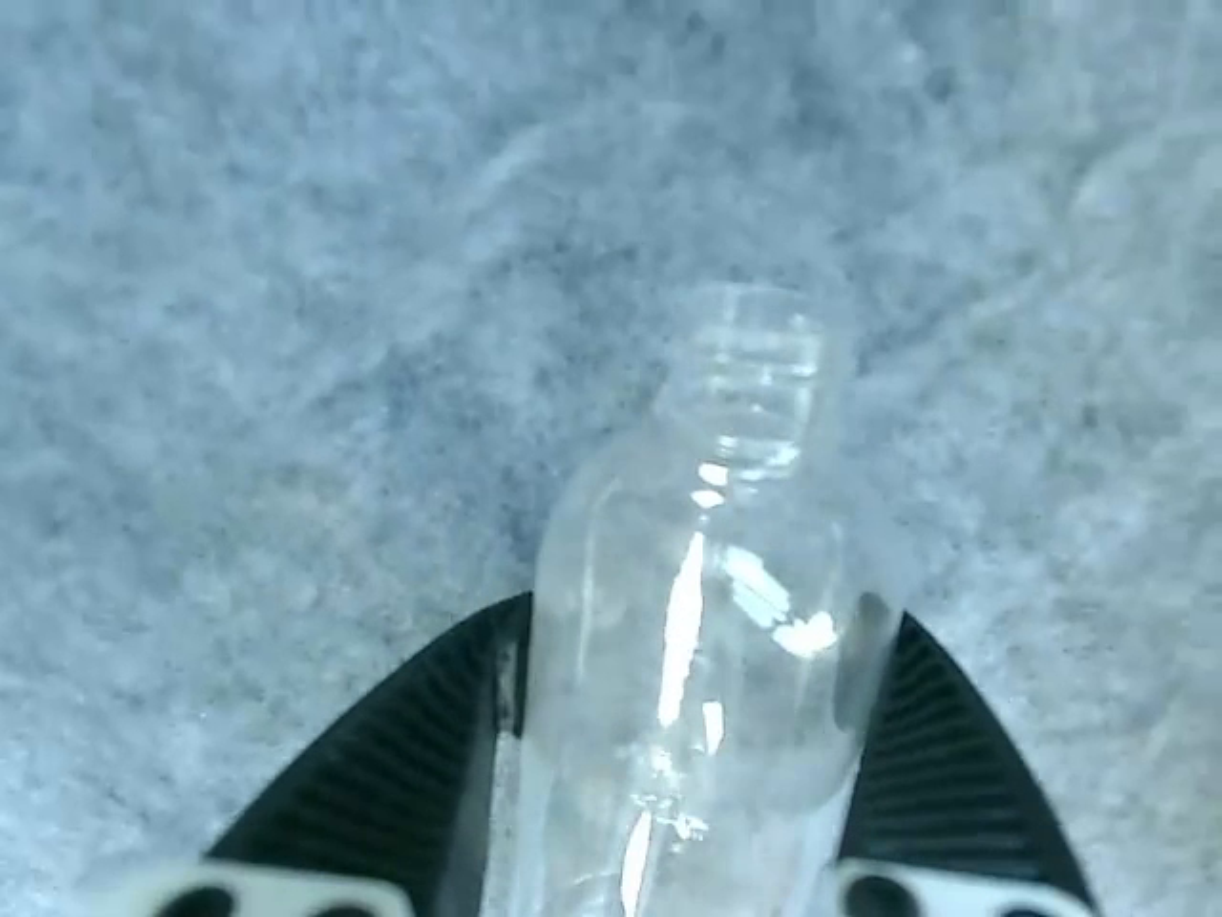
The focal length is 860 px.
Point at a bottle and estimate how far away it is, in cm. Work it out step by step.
Pixel: (715, 629)
Edges: (534, 593), (898, 622)
Size in the image = √((898 - 534)² + (622 - 593)²) = 365 px
Physical size ≈ 4.9 cm
Distance = focal length × physical size / size in the image = 860 × 4.9 / 365 = 11.5 cm
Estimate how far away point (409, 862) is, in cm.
8.1
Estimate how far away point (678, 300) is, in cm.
10.7
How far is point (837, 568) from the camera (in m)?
0.113
